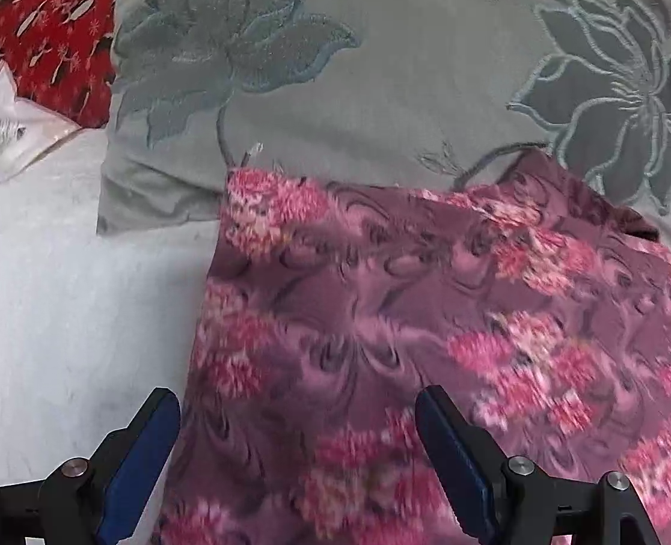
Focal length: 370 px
distance to pixel (15, 164) minus distance to pixel (521, 315) (inches):
5.3
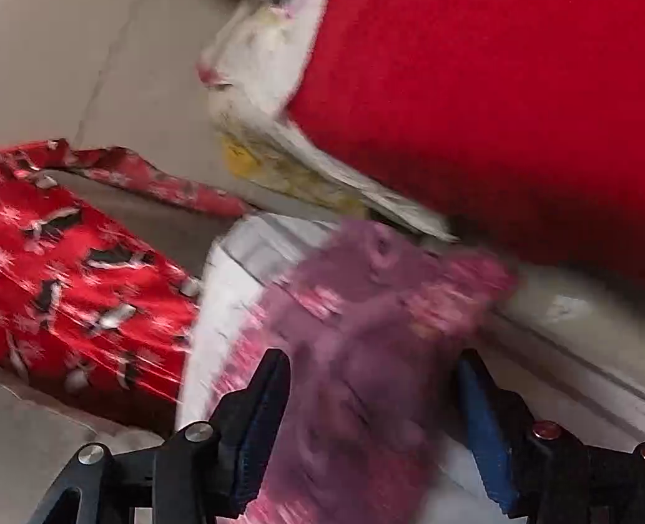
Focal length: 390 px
distance to pixel (44, 238) minus distance to pixel (625, 477) (inches):
8.4
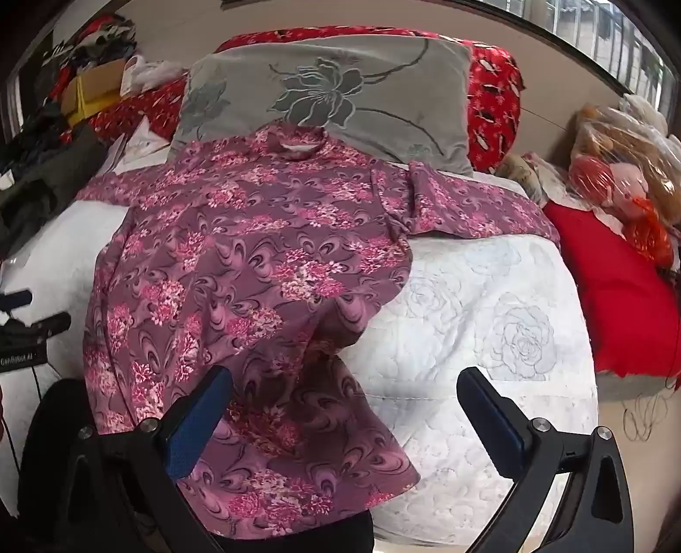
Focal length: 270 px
distance to pixel (183, 291) minus distance to pixel (375, 503) (inches):
3.8
